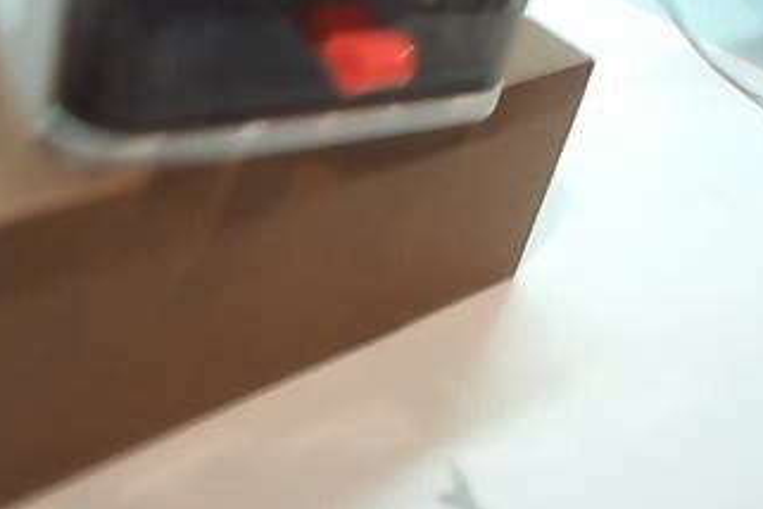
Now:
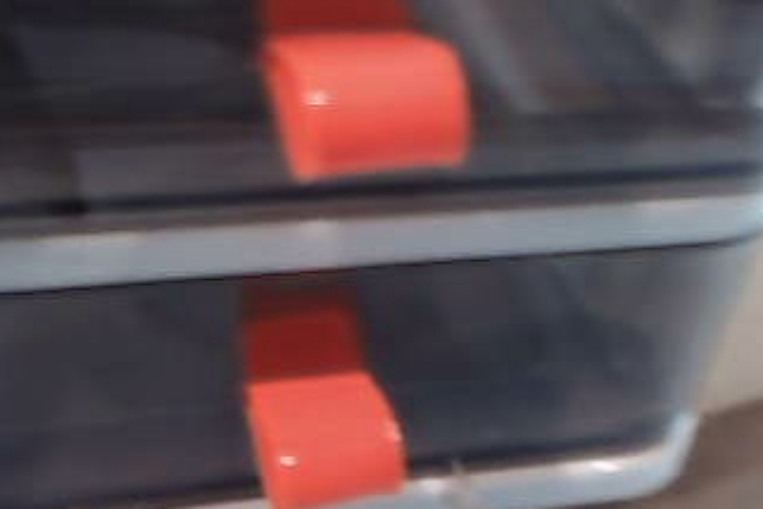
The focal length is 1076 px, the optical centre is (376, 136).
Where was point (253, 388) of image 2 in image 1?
[335, 31]
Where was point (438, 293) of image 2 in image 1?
out of view
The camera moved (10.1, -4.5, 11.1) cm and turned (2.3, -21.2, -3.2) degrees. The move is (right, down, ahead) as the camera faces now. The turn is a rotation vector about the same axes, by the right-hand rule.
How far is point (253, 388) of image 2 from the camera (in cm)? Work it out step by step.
Same point in image 1: (335, 31)
Lens distortion: small
Without the rotation = (335, 31) rotated by (-2.3, 21.2, 3.2) degrees = (751, 80)
Parallax in x = 751 - 253 = 498 px
Pixels from centre = 751 - 376 = 375 px
Depth = (focal length * move right - pixels from centre * move ahead) / parallax = (1076 * 10.1 - 375 * 11.1) / 498 = (10867.6 - 4162.5) / 498 = 6705.1 / 498 = 13.5 cm
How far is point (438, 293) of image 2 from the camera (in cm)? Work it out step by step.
Same point in image 1: out of view, so can't triangulate
Depth by eye ~ 14.6 cm
